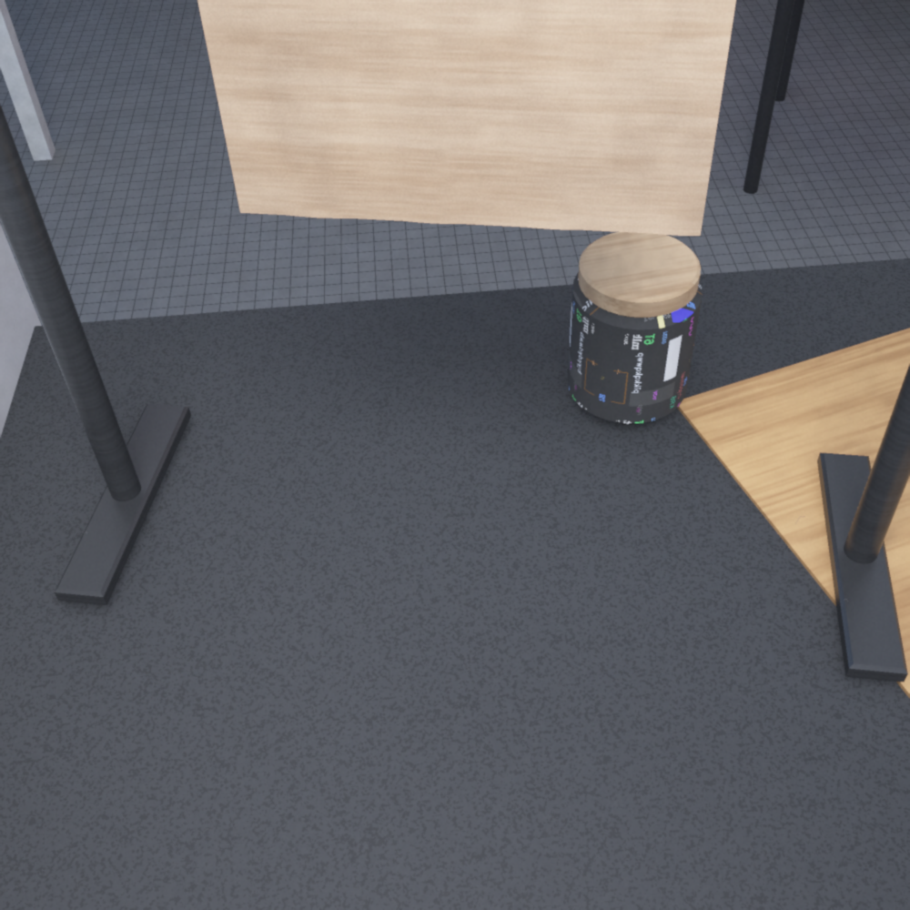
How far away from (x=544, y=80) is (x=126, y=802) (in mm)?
400

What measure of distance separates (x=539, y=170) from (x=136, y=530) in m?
0.350

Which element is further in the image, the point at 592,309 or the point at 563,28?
the point at 592,309

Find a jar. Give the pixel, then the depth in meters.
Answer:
(633, 326), 0.646 meters

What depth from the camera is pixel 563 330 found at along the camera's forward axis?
785 mm

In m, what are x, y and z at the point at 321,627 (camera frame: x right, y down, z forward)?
(-0.076, 0.099, 0.609)

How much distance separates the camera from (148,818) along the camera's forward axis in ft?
1.747

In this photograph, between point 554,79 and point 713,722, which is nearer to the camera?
point 554,79

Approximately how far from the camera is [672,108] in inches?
16.62

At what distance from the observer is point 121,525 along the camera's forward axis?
648 millimetres

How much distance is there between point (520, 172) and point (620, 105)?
2.01 inches

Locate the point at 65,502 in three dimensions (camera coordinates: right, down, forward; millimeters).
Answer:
(-250, 31, 683)

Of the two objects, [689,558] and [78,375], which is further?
[689,558]

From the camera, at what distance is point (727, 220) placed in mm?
2006

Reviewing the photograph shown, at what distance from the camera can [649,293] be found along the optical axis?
0.637 m

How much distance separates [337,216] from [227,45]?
8.5cm

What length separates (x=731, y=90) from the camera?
235.2cm

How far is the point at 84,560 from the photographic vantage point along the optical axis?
2.068 ft
